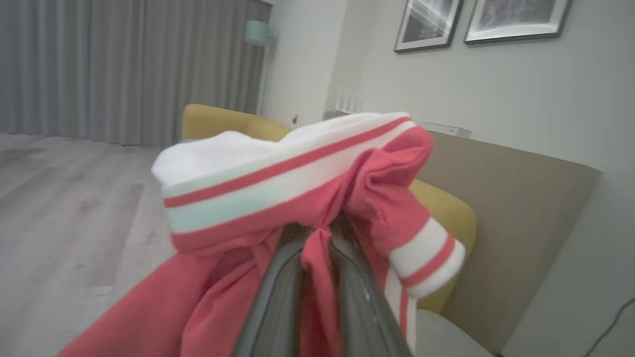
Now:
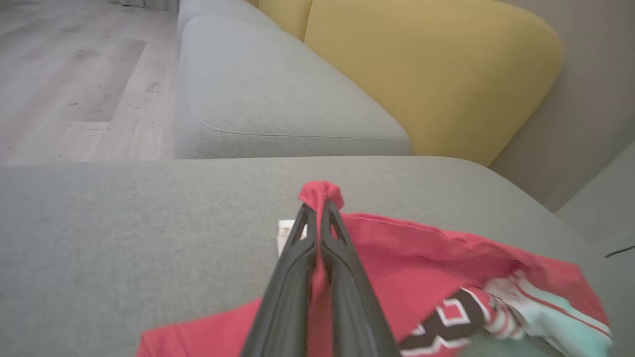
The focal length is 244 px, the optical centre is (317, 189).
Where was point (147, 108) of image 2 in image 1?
[146, 262]
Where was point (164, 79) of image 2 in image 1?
[161, 226]
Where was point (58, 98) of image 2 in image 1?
[64, 261]
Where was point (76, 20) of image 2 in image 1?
[80, 166]
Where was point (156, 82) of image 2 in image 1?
[154, 230]
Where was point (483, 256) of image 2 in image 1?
out of view
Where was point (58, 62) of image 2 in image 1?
[64, 218]
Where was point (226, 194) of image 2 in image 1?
out of view
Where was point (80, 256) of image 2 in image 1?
out of view
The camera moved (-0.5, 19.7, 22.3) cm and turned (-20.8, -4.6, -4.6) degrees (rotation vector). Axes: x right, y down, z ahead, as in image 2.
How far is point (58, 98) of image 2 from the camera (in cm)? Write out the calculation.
Same point in image 1: (64, 261)
Lens distortion: too large to triangulate
Estimated depth ≈ 90.5 cm
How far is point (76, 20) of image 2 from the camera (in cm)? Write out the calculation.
Same point in image 1: (80, 166)
Lens distortion: too large to triangulate
Estimated depth ≈ 165.0 cm
